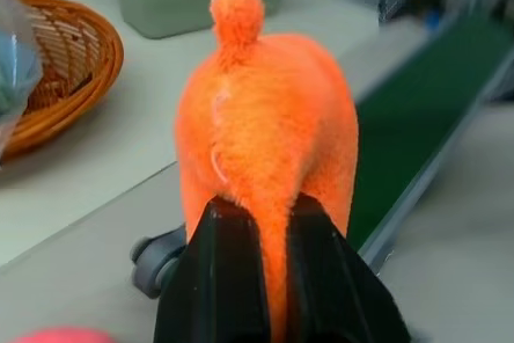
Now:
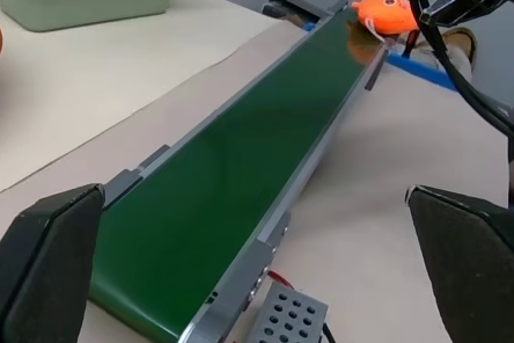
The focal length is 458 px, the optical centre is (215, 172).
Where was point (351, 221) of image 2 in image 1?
[461, 244]
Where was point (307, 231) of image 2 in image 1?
[411, 251]
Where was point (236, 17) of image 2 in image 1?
[348, 17]
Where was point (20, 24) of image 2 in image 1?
[139, 32]
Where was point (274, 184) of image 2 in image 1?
[378, 206]
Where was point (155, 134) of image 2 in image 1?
hidden
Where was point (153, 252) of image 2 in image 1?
hidden
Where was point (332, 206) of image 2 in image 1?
[441, 227]
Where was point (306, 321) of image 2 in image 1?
out of view
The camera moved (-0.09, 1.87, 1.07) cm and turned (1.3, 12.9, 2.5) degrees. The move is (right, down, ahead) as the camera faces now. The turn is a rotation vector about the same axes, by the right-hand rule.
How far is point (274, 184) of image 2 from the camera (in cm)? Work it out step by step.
Same point in image 1: (378, 206)
Lens distortion: small
With the camera's turn undone = (378, 206) rotated by (-1.3, -12.9, -2.5) degrees = (270, 210)
Disparity in y = 210 − 184 = 26 px
Pixels from centre = 210 − 172 = 38 px
Depth = (focal length × move down − pixels from centre × move ahead) / disparity = (458 × 1.87 − 38 × 1.07) / 26 = (856.46 − 40.66) / 26 = 815.8 / 26 = 31.4 cm
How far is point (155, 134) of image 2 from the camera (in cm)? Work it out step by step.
Same point in image 1: hidden, so can't triangulate
Estimated depth ≈ 44.4 cm
